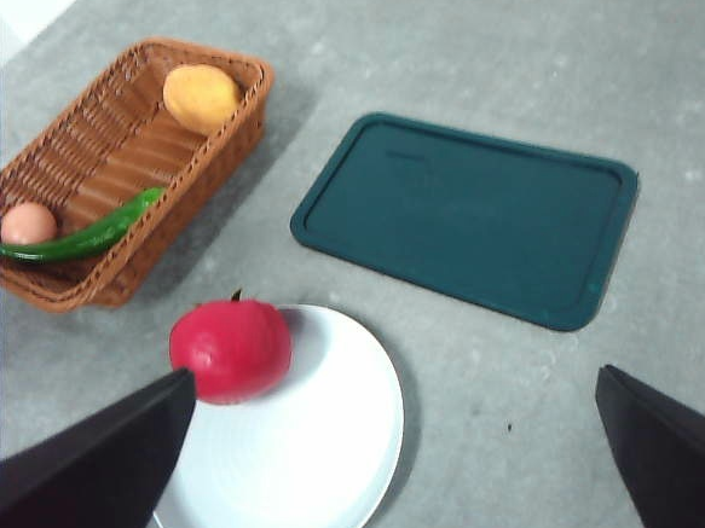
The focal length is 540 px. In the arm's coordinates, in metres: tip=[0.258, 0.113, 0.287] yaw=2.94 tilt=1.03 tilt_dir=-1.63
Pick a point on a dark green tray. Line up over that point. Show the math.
Dark green tray: pixel (471, 218)
Going straight down, the gripper lands: below the picture
Gap right in the picture ≈ 0.010 m
Gap up in the picture ≈ 0.248 m
Picture right, in the arm's axes = (cos(yaw), sin(yaw)) = (cos(2.94), sin(2.94)) = (-0.980, 0.200)
Picture up, in the arm's axes = (-sin(yaw), cos(yaw)) = (-0.200, -0.980)
Move = gap right * picture right + gap up * picture up = 0.010 * (-0.980, 0.200) + 0.248 * (-0.200, -0.980) = (-0.059, -0.241) m
Goal = tip + move = (0.258, 0.113) + (-0.059, -0.241) = (0.199, -0.128) m
Distance to move = sqrt((-0.059)^2 + (-0.241)^2) = 0.248 m
Lined up already (within 0.02 m)? 0.248 >= 0.02, so no
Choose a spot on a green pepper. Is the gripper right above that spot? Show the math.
Green pepper: pixel (84, 237)
Going straight down, the gripper lands: below the picture
Gap right in the picture ≈ -0.320 m
Gap up in the picture ≈ 0.245 m
Picture right, in the arm's axes = (cos(yaw), sin(yaw)) = (cos(2.94), sin(2.94)) = (-0.980, 0.200)
Picture up, in the arm's axes = (-sin(yaw), cos(yaw)) = (-0.200, -0.980)
Move = gap right * picture right + gap up * picture up = -0.320 * (-0.980, 0.200) + 0.245 * (-0.200, -0.980) = (0.265, -0.304) m
Goal = tip + move = (0.258, 0.113) + (0.265, -0.304) = (0.523, -0.191) m
Distance to move = sqrt(0.265^2 + (-0.304)^2) = 0.403 m
Lined up (within 0.02 m)? 0.403 >= 0.02, so no
